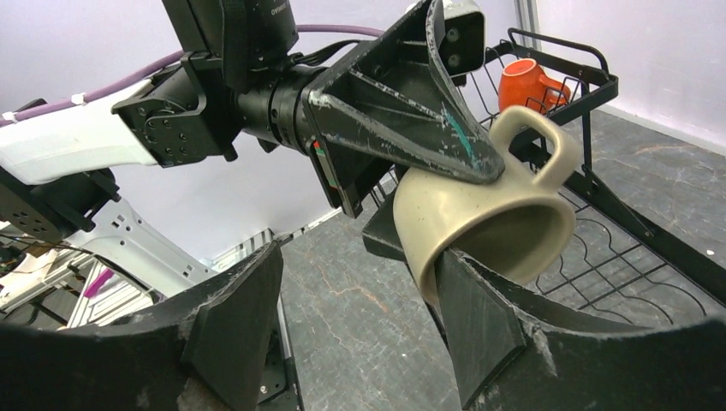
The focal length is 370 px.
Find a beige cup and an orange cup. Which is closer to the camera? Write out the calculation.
Beige cup: at (532, 230), depth ≈ 15.2 cm
Orange cup: at (527, 89), depth ≈ 42.9 cm
Compare the depths: 15.2 < 42.9
Closer: beige cup
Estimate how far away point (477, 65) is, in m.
0.258
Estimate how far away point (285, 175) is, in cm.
82.0
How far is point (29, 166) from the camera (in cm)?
33.8
